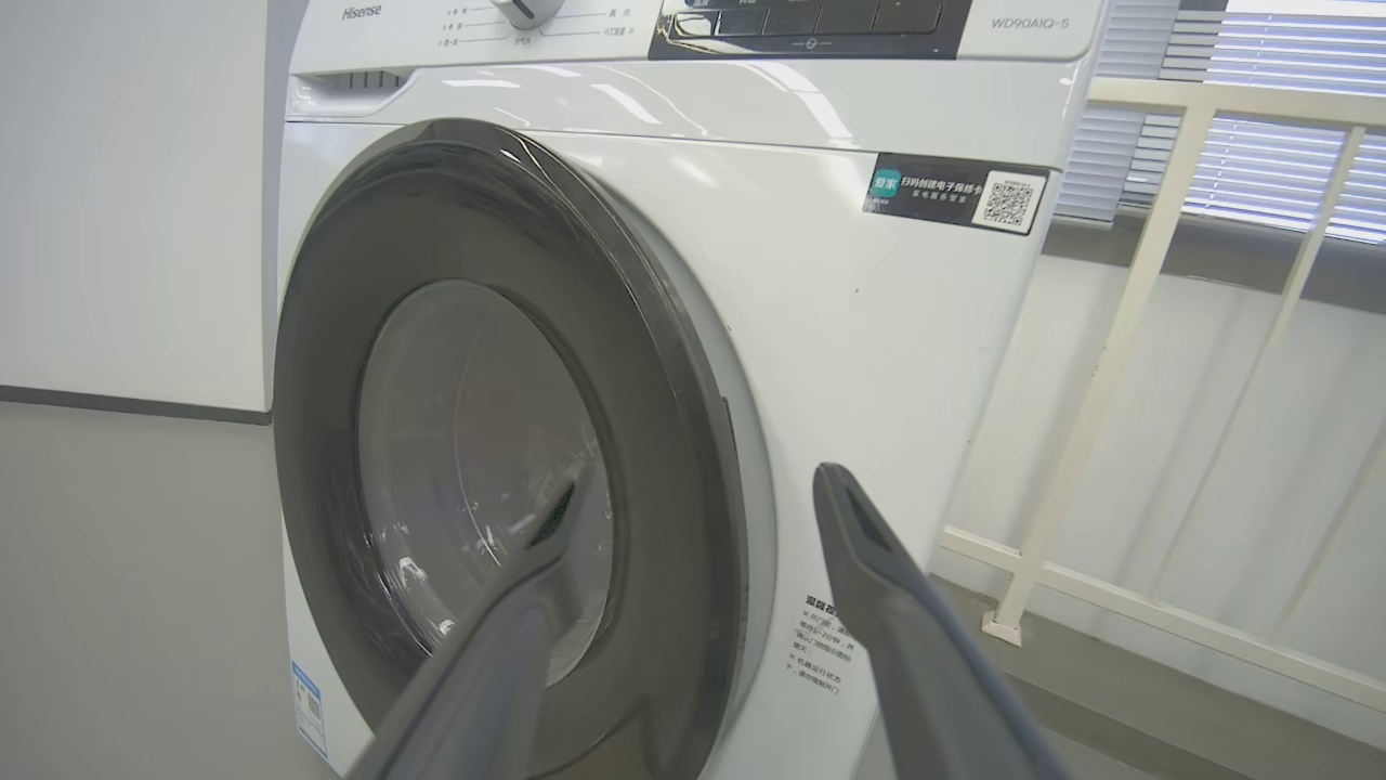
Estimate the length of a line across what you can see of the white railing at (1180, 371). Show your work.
Physical size ≈ 85.2 cm
Endpoints: (1162, 629), (1201, 83)
Size in the image = √((1201 − 1162)² + (629 − 83)²) = 547 px
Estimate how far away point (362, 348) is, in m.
0.420
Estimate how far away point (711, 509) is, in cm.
23.4
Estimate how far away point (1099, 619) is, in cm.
94.9
